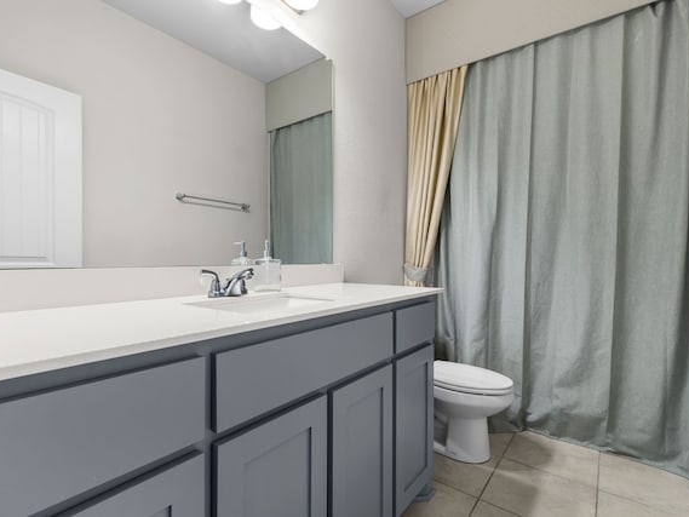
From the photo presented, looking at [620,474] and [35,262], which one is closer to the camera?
[35,262]

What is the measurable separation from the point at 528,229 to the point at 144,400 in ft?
6.41

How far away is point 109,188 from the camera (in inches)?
40.8

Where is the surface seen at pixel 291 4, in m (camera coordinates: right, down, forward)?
(-0.24, -1.13, 1.63)

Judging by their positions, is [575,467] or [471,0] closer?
[575,467]

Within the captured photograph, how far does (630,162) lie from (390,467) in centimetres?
174

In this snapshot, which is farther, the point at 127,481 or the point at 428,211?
the point at 428,211

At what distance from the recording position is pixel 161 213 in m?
1.17

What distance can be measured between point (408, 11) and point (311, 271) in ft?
6.01

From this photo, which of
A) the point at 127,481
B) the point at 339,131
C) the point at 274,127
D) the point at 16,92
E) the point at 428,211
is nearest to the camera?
the point at 127,481

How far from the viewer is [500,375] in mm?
1819

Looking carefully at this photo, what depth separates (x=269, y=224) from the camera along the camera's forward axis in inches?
59.7

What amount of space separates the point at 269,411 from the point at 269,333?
0.55ft

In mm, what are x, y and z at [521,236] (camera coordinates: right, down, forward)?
(943, -117, 1982)

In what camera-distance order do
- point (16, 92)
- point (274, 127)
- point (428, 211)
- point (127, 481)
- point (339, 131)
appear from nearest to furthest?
point (127, 481), point (16, 92), point (274, 127), point (339, 131), point (428, 211)

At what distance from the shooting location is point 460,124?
7.21 ft

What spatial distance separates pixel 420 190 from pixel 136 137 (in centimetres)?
163

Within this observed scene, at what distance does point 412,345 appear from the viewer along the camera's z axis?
53.8 inches

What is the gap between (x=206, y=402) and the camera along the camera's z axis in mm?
687

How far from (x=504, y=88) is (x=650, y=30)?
626mm

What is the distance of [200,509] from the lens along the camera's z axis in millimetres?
668

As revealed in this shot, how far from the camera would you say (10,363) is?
457mm

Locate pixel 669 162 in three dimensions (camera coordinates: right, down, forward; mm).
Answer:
(1442, -426, 1662)
